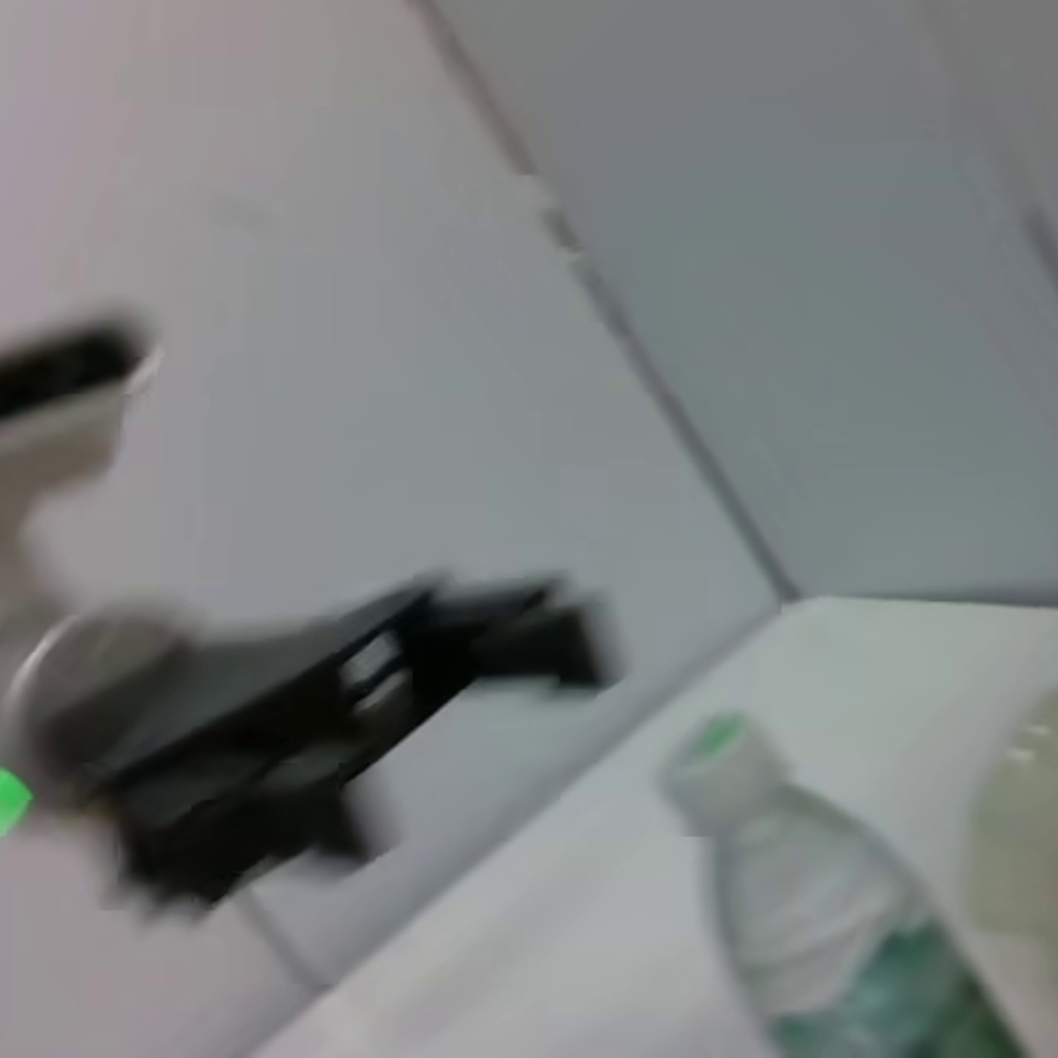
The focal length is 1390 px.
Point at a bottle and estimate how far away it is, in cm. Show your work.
Location: (849, 966)
Opposite edges: (732, 970), (903, 865)
Size in the image = √((903 - 732)² + (970 - 865)²) = 201 px
Physical size ≈ 5.5 cm
Distance = focal length · physical size / size in the image = 1390 · 5.5 / 201 = 38.0 cm
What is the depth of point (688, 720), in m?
0.922
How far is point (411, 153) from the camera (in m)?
0.908
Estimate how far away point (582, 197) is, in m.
0.907
